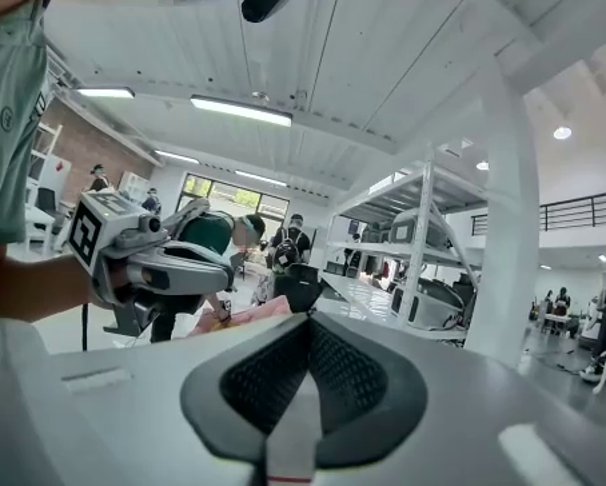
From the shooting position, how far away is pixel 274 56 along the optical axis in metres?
1.47

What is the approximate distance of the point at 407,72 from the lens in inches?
50.41

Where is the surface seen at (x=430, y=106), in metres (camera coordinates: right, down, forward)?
(1.311, -1.375, 1.567)

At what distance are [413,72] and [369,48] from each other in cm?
44.8

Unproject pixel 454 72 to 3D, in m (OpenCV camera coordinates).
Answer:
(1.268, -1.386, 1.081)

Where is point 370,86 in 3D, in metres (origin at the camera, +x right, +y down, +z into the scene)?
(0.669, -1.544, 1.588)

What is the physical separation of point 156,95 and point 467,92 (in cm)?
374.1

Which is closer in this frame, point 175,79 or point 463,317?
point 463,317

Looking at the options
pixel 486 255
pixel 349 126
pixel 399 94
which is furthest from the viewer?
pixel 349 126

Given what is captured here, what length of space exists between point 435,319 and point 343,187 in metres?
3.85

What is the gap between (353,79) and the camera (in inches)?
61.64

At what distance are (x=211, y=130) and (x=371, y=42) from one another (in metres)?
3.29

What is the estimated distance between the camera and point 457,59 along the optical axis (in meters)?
0.95

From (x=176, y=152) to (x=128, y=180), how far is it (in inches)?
72.38

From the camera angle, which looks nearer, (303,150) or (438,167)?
(438,167)

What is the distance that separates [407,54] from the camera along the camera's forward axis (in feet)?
3.61

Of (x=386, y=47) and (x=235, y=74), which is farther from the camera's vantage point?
(x=235, y=74)

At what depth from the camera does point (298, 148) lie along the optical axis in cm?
345.2

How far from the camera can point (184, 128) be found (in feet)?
11.23

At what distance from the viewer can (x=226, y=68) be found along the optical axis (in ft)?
5.65

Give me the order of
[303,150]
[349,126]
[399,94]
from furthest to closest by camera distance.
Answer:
[303,150] > [349,126] > [399,94]

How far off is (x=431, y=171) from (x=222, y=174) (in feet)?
17.24

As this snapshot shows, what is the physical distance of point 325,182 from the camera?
14.390 feet
